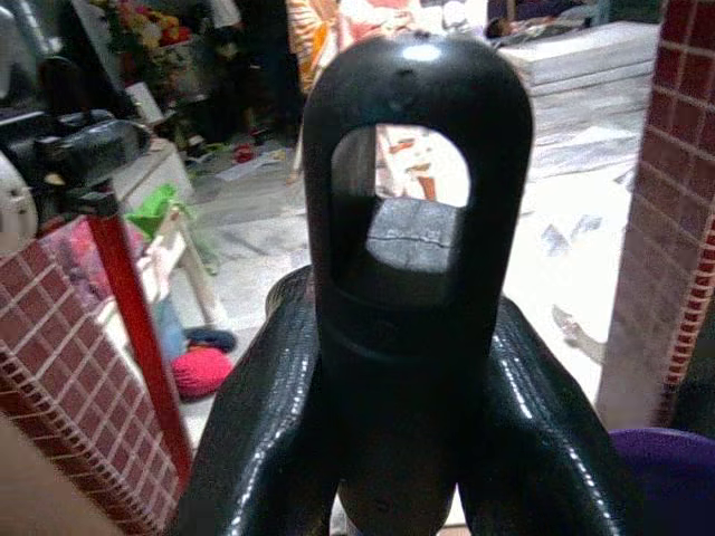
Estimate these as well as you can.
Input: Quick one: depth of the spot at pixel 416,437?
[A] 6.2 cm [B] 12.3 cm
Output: [A]
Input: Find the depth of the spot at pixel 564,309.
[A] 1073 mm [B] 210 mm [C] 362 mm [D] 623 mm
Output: [A]
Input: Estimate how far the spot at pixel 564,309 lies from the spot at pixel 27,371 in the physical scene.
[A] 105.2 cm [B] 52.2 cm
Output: [A]
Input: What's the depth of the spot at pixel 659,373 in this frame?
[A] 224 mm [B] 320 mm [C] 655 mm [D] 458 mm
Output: [C]
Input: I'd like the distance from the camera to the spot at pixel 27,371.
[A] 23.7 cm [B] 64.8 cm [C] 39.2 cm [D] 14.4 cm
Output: [B]
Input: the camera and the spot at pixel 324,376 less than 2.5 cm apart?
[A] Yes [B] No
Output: [B]
